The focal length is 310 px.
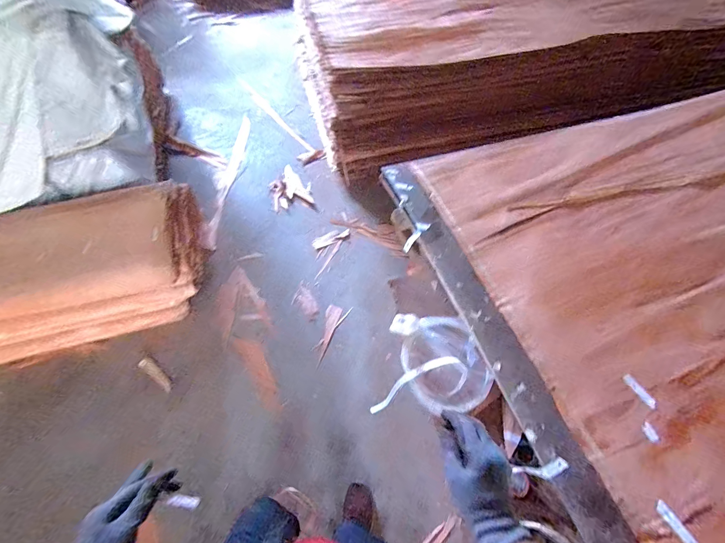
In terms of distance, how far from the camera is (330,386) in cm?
126.9

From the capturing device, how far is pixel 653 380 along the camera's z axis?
0.500 metres

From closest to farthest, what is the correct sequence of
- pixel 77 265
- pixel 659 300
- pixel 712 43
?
pixel 659 300
pixel 77 265
pixel 712 43

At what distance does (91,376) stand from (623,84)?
108.75 inches

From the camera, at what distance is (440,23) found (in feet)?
5.318

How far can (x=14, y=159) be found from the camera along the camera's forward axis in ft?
4.166

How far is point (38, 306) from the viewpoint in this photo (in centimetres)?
117.1

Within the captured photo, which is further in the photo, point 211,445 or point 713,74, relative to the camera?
point 713,74

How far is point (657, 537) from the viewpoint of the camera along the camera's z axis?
0.414 meters

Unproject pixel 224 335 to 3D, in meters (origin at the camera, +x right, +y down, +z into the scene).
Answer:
(-0.612, 0.285, 1.392)

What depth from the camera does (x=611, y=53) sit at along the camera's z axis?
1451mm

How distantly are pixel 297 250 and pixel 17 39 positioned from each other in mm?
1210

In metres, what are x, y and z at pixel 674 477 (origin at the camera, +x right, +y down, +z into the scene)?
(0.435, 0.288, 0.439)

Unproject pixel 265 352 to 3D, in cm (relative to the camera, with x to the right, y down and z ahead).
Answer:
(-41.2, 34.7, 134.0)

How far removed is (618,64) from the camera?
1478mm

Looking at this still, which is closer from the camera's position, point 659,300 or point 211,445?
point 659,300

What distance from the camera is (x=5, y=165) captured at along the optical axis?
126.2 cm

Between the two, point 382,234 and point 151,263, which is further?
point 382,234

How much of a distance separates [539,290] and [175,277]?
1.287 m

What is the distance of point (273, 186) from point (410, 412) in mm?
1446

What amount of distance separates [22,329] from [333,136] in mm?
1549

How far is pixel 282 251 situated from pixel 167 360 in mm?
703

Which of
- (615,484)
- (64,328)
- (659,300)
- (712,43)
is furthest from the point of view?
(712,43)
